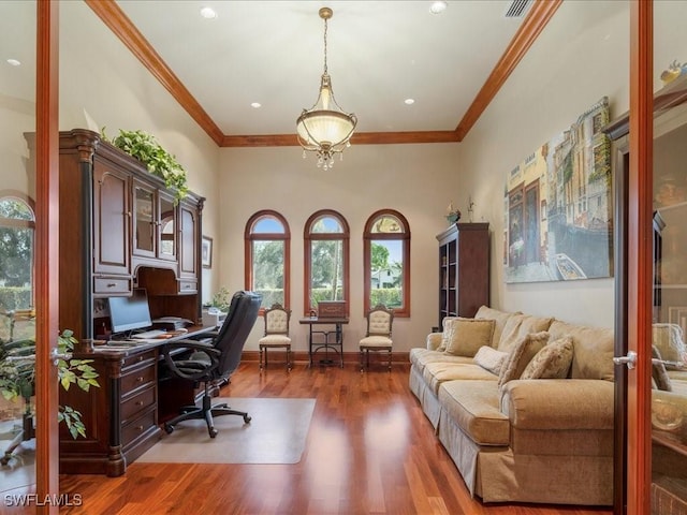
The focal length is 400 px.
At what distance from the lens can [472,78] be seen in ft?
15.7

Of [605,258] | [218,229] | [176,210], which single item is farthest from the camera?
[218,229]

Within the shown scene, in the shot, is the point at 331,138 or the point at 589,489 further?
the point at 331,138

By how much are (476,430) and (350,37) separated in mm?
3637

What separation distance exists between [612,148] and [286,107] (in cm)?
413

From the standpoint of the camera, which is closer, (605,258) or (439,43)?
(605,258)

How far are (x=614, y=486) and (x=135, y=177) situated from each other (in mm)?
3842

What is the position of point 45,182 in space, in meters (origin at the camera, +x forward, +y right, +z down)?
(1.47, -1.09, -0.27)

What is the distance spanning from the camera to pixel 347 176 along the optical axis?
21.7 ft

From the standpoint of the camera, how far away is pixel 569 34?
3.15 metres

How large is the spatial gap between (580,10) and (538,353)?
99.9 inches

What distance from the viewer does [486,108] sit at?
5203 mm

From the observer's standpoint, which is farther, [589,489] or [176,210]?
[176,210]

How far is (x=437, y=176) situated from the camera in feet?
21.5

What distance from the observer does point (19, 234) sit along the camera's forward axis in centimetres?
149

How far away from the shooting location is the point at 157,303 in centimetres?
441

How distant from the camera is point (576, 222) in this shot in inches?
118

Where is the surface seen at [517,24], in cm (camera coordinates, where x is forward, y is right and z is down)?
(372, 162, -217)

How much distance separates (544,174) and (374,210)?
10.9ft

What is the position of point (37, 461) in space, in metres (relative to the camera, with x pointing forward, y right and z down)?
(1.48, -1.13, 0.75)

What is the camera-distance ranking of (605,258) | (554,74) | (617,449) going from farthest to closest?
1. (554,74)
2. (605,258)
3. (617,449)

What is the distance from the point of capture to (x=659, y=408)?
149 cm

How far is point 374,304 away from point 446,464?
3.84m
